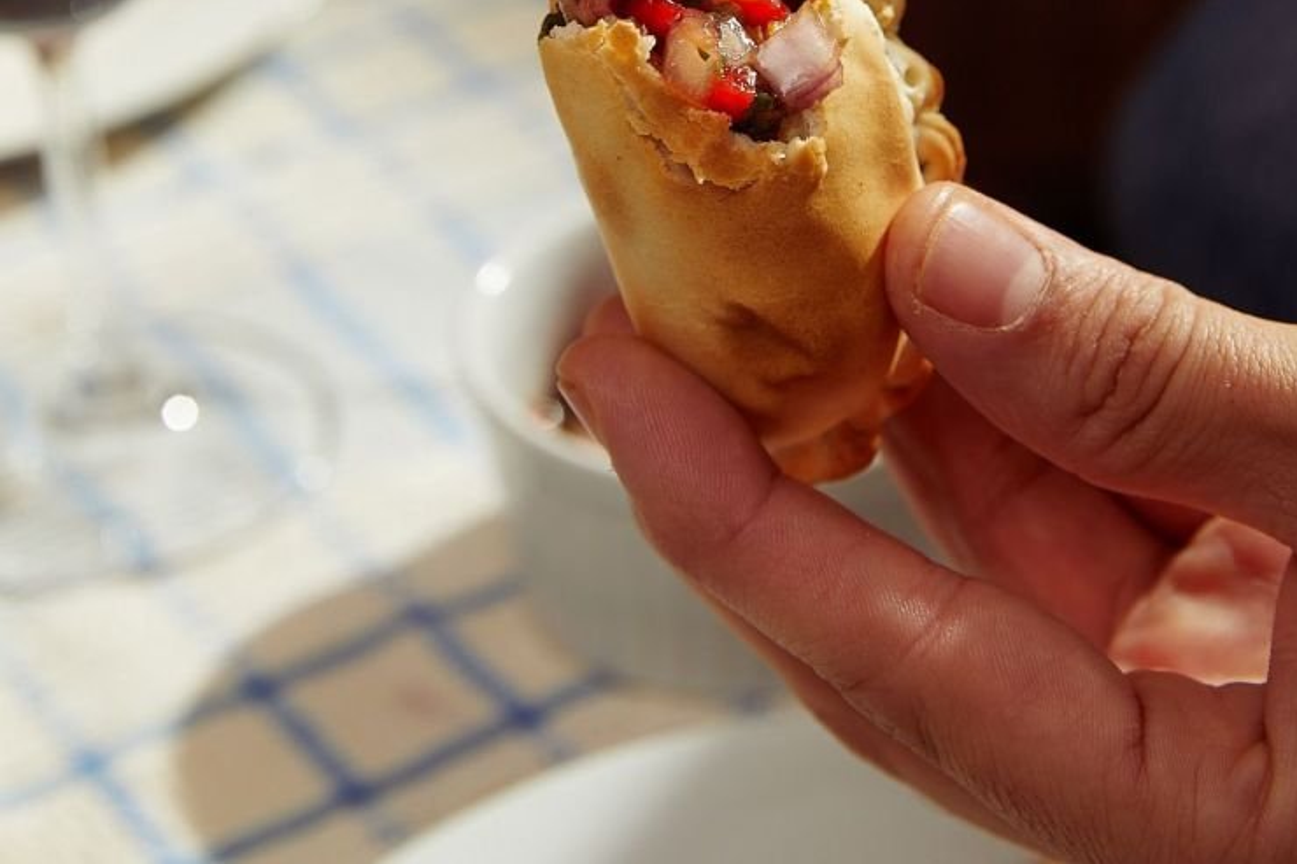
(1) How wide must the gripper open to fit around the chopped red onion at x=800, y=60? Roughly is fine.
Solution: approx. 11 millimetres
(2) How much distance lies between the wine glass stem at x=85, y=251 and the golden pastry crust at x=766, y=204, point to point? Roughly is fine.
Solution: approx. 170 millimetres
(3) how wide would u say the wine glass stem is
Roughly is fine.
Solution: approx. 7 millimetres
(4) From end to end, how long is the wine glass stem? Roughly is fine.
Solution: approx. 63 millimetres
